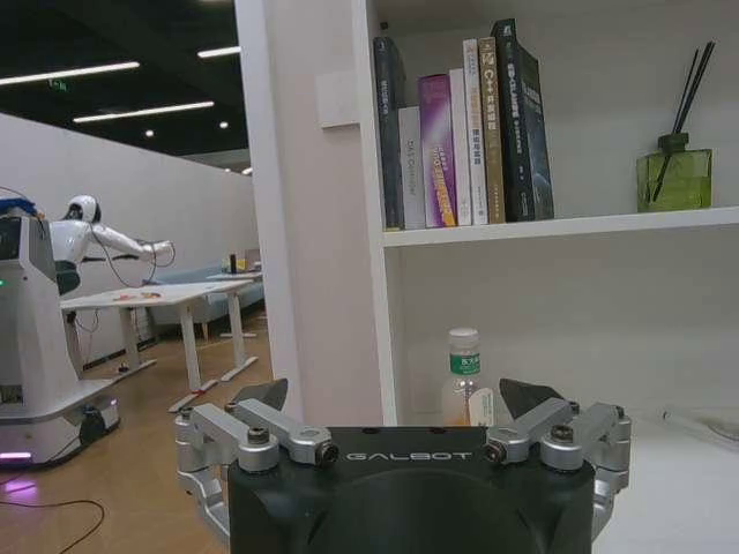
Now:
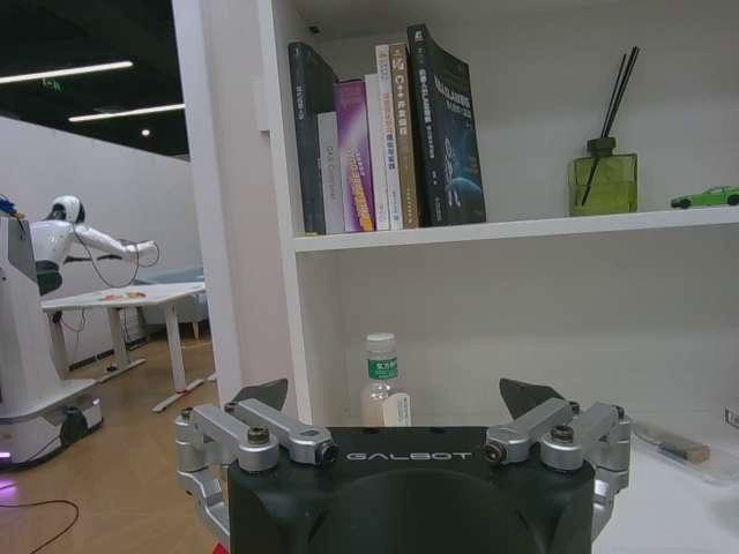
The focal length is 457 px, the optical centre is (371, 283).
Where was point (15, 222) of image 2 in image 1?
[36, 221]
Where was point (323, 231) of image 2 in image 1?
[403, 226]
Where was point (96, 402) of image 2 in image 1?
[113, 402]
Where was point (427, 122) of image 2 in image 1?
[515, 117]
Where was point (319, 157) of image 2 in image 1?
[399, 152]
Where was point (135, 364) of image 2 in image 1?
[147, 364]
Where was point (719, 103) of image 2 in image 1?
out of view
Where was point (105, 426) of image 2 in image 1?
[122, 426]
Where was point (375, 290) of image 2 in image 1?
[438, 286]
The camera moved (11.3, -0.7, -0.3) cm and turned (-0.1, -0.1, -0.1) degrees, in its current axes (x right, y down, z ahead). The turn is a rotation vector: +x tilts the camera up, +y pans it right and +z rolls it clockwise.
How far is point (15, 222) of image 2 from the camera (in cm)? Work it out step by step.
In image 1: (36, 221)
Lens distortion: small
Without the rotation = (36, 221) rotated by (0.1, 0.1, 0.1) degrees = (37, 220)
Disparity in x = 37 - 15 = 22 px
Pixels from centre = 37 - 371 = -334 px
Depth = (focal length * move right - pixels from centre * move ahead) / disparity = (457 * 11.3 - (-334) * (-0.3)) / 22 = (5164.1 - 100.2) / 22 = 5063.9 / 22 = 230.2 cm
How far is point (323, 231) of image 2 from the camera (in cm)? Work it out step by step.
In image 1: (403, 226)
Lens distortion: small
Without the rotation = (403, 226) rotated by (0.1, 0.1, 0.1) degrees = (404, 225)
Disparity in x = 404 - 323 = 81 px
Pixels from centre = 404 - 371 = 33 px
Depth = (focal length * move right - pixels from centre * move ahead) / disparity = (457 * 11.3 - 33 * (-0.3)) / 81 = (5164.1 - (-9.9)) / 81 = 5174 / 81 = 63.9 cm
